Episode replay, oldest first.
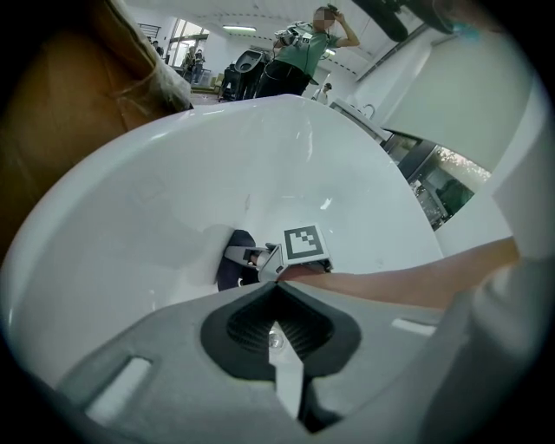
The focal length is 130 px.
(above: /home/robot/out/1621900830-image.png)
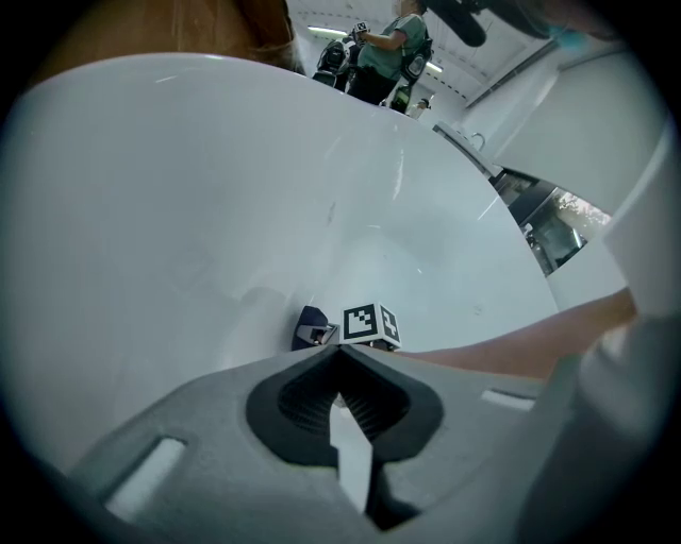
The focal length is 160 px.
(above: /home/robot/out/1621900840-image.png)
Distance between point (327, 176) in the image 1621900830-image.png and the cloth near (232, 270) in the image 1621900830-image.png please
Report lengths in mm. 711
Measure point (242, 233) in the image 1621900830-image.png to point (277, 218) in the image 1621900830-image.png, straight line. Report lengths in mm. 366
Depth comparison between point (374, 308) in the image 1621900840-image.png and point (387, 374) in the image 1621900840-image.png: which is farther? point (374, 308) in the image 1621900840-image.png
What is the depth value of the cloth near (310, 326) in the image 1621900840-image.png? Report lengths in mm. 299
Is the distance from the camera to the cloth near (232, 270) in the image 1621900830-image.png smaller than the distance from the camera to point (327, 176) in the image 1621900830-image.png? yes
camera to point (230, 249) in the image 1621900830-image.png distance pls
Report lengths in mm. 251
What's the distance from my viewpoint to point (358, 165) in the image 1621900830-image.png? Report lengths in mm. 658
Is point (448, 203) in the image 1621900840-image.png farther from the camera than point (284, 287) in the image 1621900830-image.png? yes
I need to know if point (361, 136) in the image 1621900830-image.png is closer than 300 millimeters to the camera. no
